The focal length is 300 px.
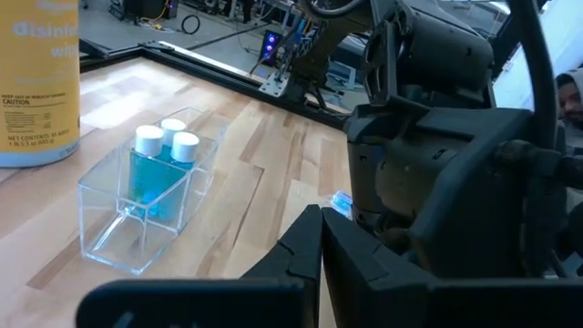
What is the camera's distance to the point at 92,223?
0.275m

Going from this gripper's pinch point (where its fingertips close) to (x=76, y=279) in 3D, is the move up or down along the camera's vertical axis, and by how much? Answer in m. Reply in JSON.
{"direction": "down", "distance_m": 0.070}

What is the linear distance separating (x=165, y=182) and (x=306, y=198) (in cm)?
20.6

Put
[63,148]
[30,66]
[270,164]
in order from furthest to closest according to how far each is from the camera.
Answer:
[270,164] → [63,148] → [30,66]

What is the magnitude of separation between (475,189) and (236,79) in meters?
0.681

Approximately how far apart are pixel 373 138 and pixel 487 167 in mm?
68

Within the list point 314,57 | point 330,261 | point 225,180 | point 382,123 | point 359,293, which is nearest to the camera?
point 359,293

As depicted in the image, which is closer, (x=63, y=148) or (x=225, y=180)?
(x=63, y=148)

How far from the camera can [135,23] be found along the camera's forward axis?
12.592 feet

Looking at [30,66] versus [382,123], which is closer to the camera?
[382,123]

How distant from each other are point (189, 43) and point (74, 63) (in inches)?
151.98

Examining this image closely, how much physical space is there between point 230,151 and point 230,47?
4062 mm

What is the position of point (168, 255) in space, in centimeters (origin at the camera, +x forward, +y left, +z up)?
(27.5, 11.7, -8.3)

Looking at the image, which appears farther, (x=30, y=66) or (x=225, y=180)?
(x=225, y=180)

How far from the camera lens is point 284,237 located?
7.9cm

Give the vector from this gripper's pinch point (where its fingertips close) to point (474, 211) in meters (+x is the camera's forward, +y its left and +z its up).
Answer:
(0.010, -0.064, 0.001)

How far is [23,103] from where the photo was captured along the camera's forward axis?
26.8 centimetres

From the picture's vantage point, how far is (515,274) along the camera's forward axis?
5.07 inches

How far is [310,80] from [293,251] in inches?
25.76

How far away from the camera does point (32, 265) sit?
228 millimetres

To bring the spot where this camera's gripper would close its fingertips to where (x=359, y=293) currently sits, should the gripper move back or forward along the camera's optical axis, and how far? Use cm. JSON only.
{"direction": "back", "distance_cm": 4.6}

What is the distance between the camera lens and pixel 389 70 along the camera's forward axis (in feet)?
0.560

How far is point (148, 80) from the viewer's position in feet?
1.897

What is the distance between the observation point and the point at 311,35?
52.2 centimetres

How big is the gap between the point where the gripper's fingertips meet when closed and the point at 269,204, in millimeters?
282

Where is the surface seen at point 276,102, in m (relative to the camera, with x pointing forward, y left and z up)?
(0.693, 0.041, 0.151)

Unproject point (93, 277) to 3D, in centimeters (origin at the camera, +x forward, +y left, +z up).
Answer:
(23.6, 16.2, -8.9)
